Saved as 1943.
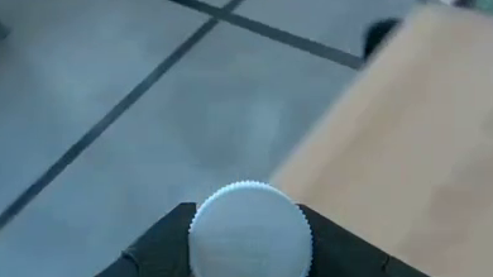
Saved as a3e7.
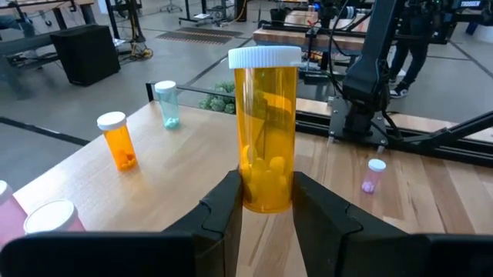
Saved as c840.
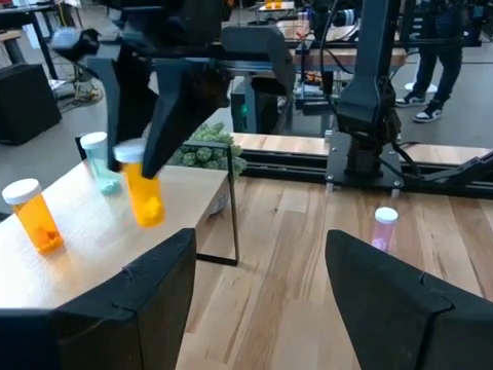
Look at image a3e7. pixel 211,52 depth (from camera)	13.2 feet.
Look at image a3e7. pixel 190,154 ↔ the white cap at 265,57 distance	0.8 feet.
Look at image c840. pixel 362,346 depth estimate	0.3 feet.
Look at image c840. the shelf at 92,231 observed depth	1.0 feet.
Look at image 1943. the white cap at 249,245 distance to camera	0.3 feet.
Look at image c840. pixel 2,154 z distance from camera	9.1 feet.
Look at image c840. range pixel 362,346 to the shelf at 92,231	0.9 feet.
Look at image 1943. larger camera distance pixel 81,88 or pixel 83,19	Pixel 83,19.
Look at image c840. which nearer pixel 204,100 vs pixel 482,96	Pixel 204,100.
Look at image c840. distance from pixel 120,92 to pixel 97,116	11.5 feet.
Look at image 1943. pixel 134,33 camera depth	7.3 feet.
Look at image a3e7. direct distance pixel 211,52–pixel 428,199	13.2 feet.
